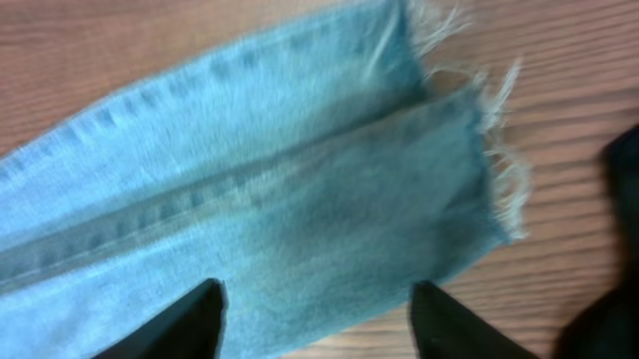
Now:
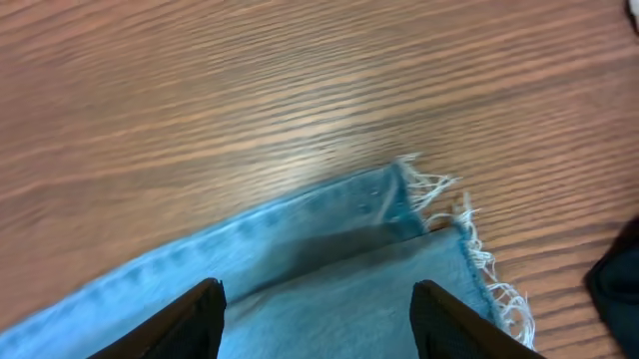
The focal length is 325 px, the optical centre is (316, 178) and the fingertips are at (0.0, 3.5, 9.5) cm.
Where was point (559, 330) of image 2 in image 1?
[553, 204]
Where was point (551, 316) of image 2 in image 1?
[548, 189]
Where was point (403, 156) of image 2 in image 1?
out of view
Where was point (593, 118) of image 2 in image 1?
out of view
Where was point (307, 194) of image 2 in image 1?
[291, 30]
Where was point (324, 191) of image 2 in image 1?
[312, 28]
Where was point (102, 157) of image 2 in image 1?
out of view
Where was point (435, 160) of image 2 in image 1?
out of view
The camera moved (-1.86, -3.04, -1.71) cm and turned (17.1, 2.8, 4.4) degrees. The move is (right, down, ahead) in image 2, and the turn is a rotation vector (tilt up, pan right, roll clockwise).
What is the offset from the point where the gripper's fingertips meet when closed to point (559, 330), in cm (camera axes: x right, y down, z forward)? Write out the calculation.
In image 1: (553, 204)
Lens distortion: small
Without the rotation = (553, 204) rotated by (-17.1, -2.8, -4.4) degrees = (548, 285)
Disparity in y = 285 − 330 = -45 px
Pixels from centre = 285 − 178 = 107 px
Depth = (focal length × move down − pixels from centre × move ahead) ÷ disparity = (325 × (-3.04) − 107 × (-1.71)) ÷ (-45) = (-988 − (-182.97)) ÷ (-45) = -805.03 ÷ (-45) = 17.9 cm
Right of the camera ≈ 13.6 cm
Down from the camera ≈ 8.5 cm
From the fingertips = (right, down, depth) − fingertips = (13.6, 8.5, 17.9) − (0.0, 3.5, 9.5) = (13.6, 5.0, 8.4) cm
Between the fingers? no
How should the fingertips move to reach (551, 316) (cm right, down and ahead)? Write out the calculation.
In image 1: (548, 189)
Lens distortion: small
Without the rotation = (548, 189) rotated by (-17.1, -2.8, -4.4) degrees = (539, 270)
Disparity in y = 270 − 316 = -46 px
Pixels from centre = 270 − 178 = 92 px
Depth = (focal length × move down − pixels from centre × move ahead) ÷ disparity = (325 × (-3.04) − 92 × (-1.71)) ÷ (-46) = (-988 − (-157.32)) ÷ (-46) = -830.68 ÷ (-46) = 18.1 cm
Right of the camera ≈ 13.3 cm
Down from the camera ≈ 7.8 cm
From the fingertips = (right, down, depth) − fingertips = (13.3, 7.8, 18.1) − (0.0, 3.5, 9.5) = (13.3, 4.3, 8.6) cm
Between the fingers? no
